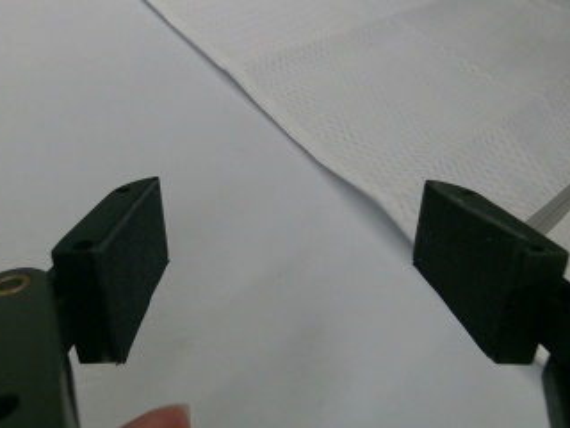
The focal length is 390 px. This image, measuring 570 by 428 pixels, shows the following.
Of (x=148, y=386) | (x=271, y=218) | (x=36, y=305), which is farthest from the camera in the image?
(x=271, y=218)

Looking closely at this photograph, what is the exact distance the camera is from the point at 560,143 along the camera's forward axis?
0.292 meters

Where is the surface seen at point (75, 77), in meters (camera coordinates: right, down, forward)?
(-0.154, -0.100, 0.274)

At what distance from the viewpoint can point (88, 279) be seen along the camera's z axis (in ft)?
0.235

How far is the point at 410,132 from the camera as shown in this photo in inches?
11.02

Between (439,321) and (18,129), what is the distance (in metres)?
0.271

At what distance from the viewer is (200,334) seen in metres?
0.176

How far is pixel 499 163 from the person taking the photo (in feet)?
0.889

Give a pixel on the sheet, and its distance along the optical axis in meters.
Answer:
[68, 107], 0.252 meters

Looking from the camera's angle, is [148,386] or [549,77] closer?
[148,386]

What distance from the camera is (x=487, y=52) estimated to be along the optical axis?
370 millimetres

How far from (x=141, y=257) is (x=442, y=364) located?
0.505 ft

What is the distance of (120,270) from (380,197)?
0.184 meters

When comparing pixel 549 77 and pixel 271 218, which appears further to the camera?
pixel 549 77

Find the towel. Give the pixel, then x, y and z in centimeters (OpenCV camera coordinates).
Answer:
(460, 98), at (13.9, -9.2, 31.4)

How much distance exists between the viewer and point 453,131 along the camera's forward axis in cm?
28.6

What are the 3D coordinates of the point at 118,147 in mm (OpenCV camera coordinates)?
(-105, -42, 236)

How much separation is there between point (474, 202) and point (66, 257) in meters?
0.090

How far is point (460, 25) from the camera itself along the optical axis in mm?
399
